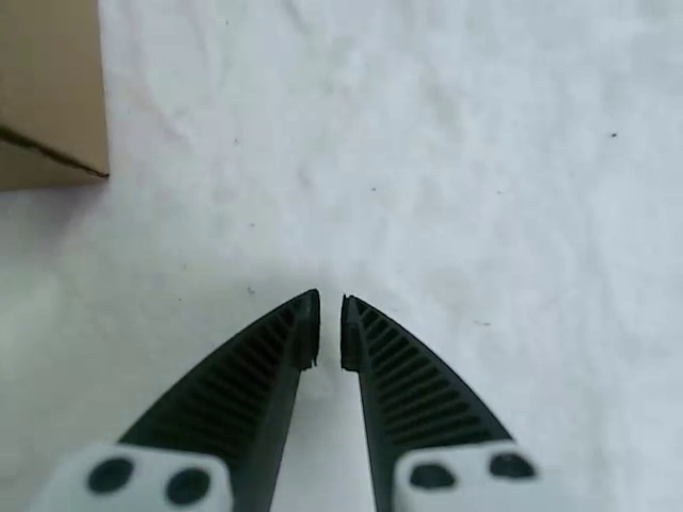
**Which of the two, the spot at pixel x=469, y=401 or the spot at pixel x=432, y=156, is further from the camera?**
The farther one is the spot at pixel x=432, y=156.

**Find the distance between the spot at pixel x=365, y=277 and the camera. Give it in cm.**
The depth is 15.7cm.

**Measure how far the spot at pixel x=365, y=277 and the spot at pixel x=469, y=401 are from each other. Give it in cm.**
Best guess: 6.8cm.

